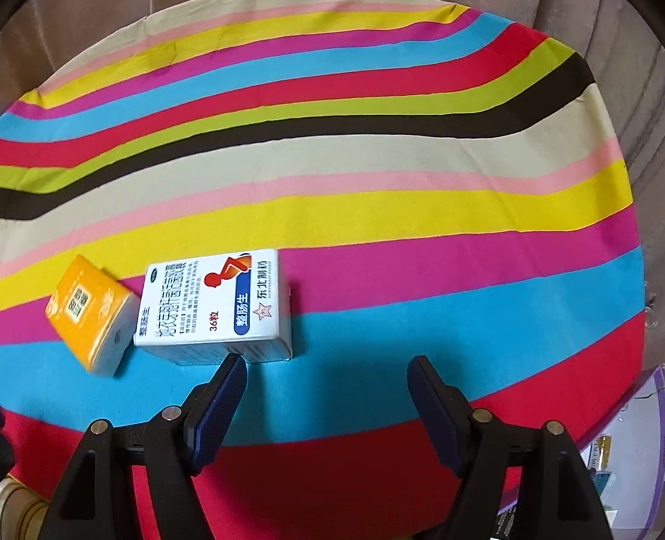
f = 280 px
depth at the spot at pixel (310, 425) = 4.5 in
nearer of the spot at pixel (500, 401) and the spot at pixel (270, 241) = the spot at pixel (500, 401)
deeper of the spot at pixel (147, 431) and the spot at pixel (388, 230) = the spot at pixel (388, 230)
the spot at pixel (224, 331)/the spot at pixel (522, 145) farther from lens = the spot at pixel (522, 145)
